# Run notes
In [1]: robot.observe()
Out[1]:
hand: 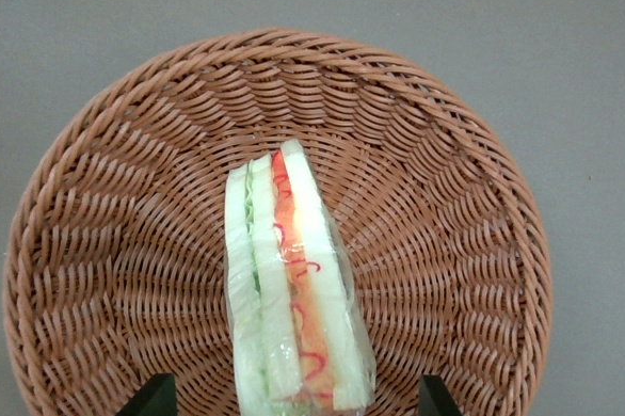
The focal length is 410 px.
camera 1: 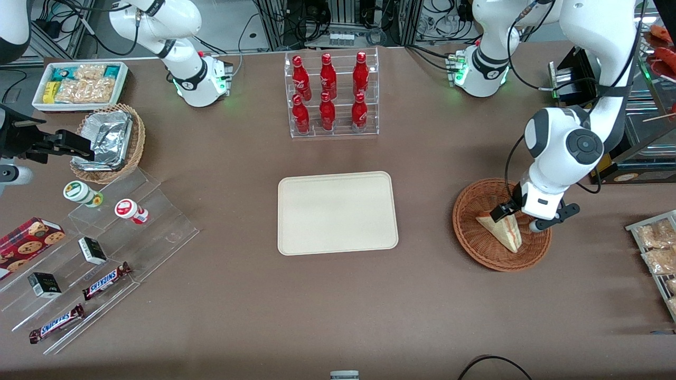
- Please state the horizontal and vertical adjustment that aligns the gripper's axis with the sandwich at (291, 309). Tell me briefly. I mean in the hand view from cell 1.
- Approximately 0.003 metres left and 0.029 metres up.
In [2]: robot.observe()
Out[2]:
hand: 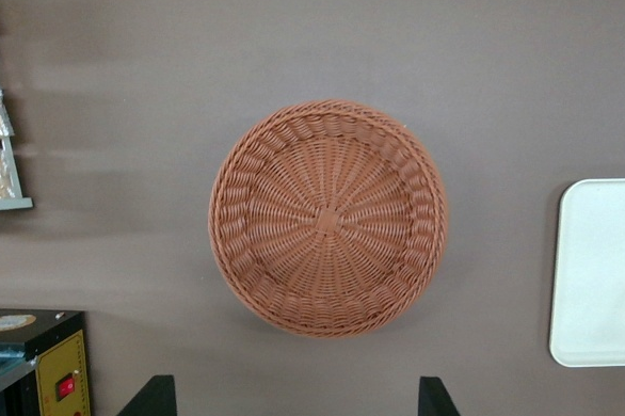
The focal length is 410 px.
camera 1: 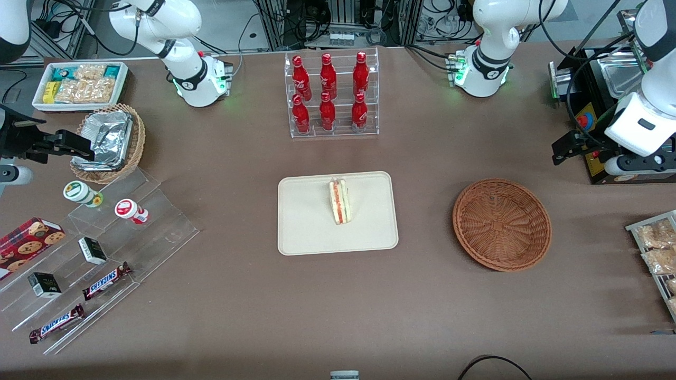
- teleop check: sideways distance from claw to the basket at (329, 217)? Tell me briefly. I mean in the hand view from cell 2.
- Approximately 0.011 metres right.
